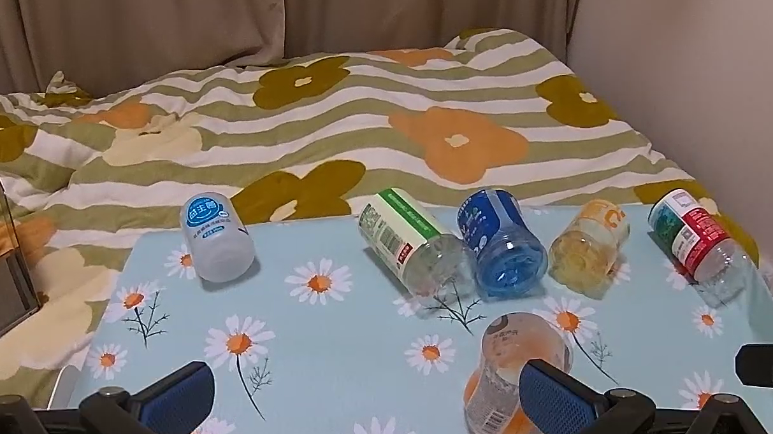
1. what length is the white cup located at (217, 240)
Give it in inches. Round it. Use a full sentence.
A ruler laid along the white cup located at (217, 240) would read about 4 inches.
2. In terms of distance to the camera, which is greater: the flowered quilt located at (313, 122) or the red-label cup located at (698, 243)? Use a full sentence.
As for the flowered quilt located at (313, 122) and the red-label cup located at (698, 243), the farther away is the flowered quilt.
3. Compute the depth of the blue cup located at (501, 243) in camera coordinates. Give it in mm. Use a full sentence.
In this image, the depth of the blue cup located at (501, 243) is roughly 385 millimetres.
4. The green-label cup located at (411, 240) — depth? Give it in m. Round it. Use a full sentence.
From the viewpoint of this photo, the green-label cup located at (411, 240) is 0.39 metres away.
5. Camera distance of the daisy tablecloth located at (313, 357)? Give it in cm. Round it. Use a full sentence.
The range from the camera to the daisy tablecloth located at (313, 357) is 38 centimetres.
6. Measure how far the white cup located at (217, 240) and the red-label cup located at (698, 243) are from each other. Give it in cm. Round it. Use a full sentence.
The vector from the white cup located at (217, 240) to the red-label cup located at (698, 243) has a length of 46 centimetres.
